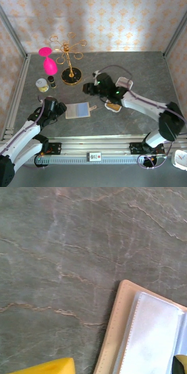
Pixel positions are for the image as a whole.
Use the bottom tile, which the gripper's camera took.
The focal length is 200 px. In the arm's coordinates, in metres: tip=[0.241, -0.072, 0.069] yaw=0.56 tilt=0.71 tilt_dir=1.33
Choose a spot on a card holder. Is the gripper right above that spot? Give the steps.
Card holder: at (155, 347)
Going straight down, the gripper lands at: (78, 341)
Error right in the picture ≈ 0.067 m
Error up in the picture ≈ -0.014 m
Picture right, in the arm's axes = (cos(yaw), sin(yaw)) = (cos(0.56), sin(0.56)) = (0.847, 0.531)
Picture up, in the arm's axes = (-sin(yaw), cos(yaw)) = (-0.531, 0.847)
Move = error right × picture right + error up × picture up = 0.067 × (0.847, 0.531) + (-0.014) × (-0.531, 0.847) = (0.064, 0.024) m
New position = tip + move = (0.241, -0.072) + (0.064, 0.024) = (0.305, -0.048) m
Length of the move = √(0.064² + 0.024²) = 0.068 m
Lined up (within 0.02 m)? 0.068 ≥ 0.02, so no
